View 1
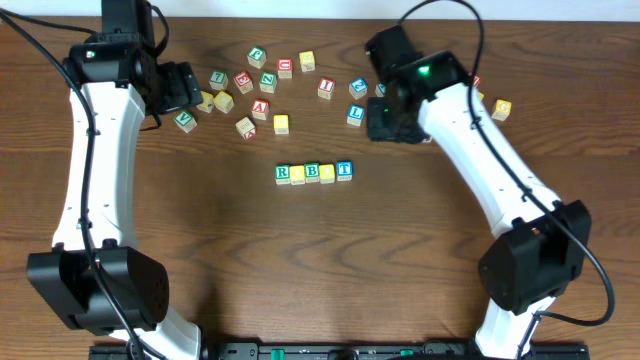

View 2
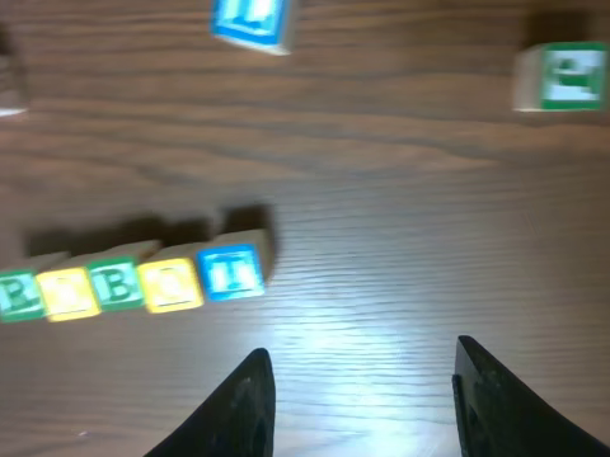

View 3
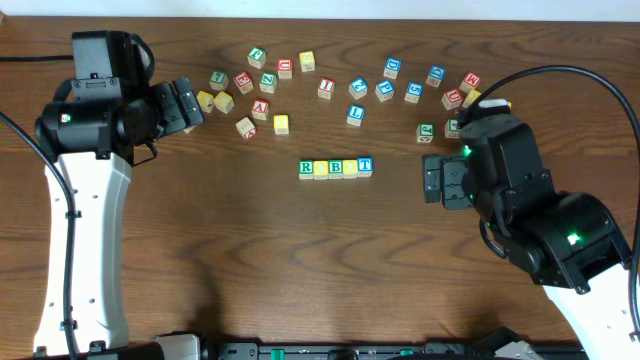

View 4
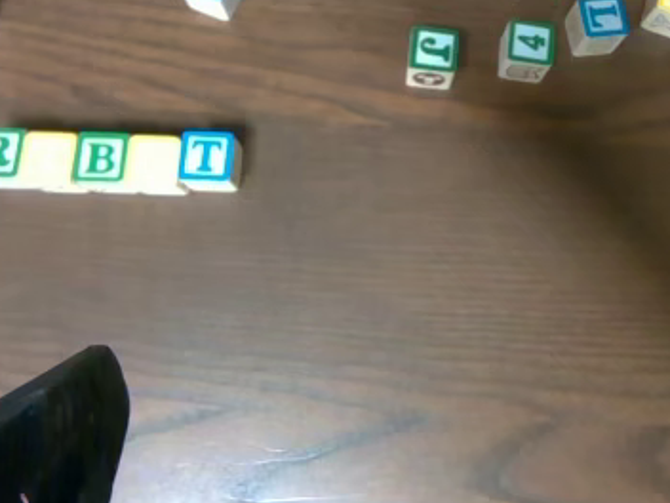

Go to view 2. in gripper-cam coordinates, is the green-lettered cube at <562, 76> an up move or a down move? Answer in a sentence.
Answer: For pointing at the green-lettered cube at <562, 76>, the required shift in the wrist image is up.
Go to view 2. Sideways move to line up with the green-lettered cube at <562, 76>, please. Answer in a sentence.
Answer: The side-to-side move that centers the gripper on the green-lettered cube at <562, 76> is 98 mm to the right.
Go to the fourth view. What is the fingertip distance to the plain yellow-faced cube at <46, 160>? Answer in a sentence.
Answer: The straight-line distance between the gripper tips and the plain yellow-faced cube at <46, 160> is 344 mm.
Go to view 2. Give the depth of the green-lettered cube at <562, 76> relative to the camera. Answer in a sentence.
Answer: From the lens, the green-lettered cube at <562, 76> is about 192 mm away.
